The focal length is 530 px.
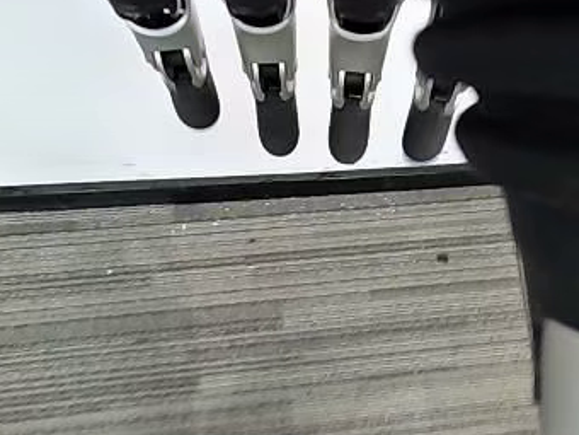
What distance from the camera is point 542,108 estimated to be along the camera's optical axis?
0.182 feet

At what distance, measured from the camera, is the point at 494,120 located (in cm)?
6.2

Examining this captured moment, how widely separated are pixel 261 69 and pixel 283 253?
1.352ft

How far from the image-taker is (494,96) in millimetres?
61

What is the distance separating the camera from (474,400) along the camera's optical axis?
544 mm

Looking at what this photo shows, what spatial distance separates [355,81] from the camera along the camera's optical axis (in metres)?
0.167

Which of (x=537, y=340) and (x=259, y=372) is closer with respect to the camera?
(x=537, y=340)

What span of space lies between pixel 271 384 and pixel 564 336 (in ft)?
1.625

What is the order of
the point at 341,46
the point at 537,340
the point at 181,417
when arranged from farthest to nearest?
the point at 181,417
the point at 341,46
the point at 537,340

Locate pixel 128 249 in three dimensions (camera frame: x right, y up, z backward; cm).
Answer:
(-16.6, -3.5, -55.8)

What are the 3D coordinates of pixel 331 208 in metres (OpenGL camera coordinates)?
(0.045, 0.009, -0.579)

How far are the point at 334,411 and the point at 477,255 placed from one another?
230 millimetres

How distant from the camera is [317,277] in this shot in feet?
1.845

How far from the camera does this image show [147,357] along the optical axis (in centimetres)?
53.6

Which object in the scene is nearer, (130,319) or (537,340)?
(537,340)

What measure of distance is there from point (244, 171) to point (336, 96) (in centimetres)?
38.2

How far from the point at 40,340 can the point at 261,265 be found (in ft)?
0.760

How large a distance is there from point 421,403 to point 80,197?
0.414 meters

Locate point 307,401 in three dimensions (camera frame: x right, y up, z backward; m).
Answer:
(0.018, -0.190, -0.535)

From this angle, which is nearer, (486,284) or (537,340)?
(537,340)

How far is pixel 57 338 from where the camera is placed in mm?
536

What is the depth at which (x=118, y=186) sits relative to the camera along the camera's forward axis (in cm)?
56.6

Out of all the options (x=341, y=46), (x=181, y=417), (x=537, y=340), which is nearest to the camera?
(x=537, y=340)
